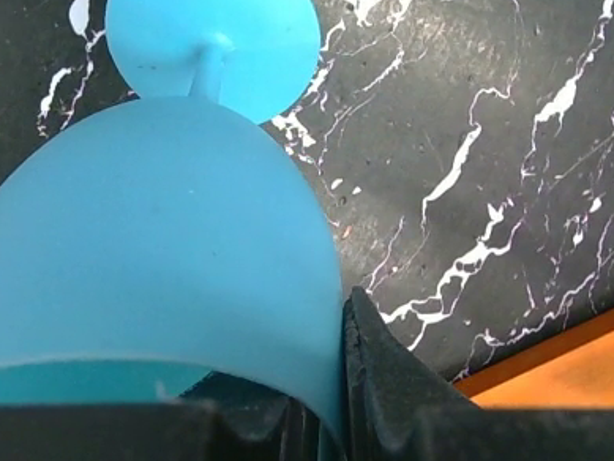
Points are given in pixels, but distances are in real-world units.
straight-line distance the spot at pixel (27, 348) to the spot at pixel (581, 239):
341 millimeters
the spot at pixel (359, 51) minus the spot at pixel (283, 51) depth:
85 millimeters
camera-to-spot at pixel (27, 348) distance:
78 millimeters
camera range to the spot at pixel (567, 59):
314 millimeters
